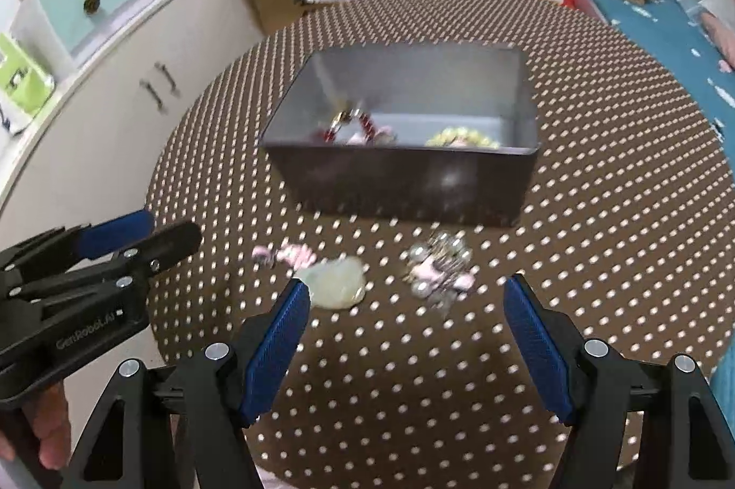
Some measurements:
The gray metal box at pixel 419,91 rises 6.7 cm from the table.
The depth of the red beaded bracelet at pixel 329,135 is 24.7 cm.
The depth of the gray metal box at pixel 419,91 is 23.3 cm.
